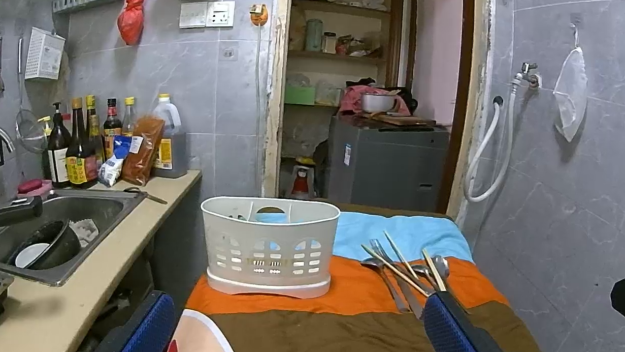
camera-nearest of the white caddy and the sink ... the white caddy
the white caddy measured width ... 7 in
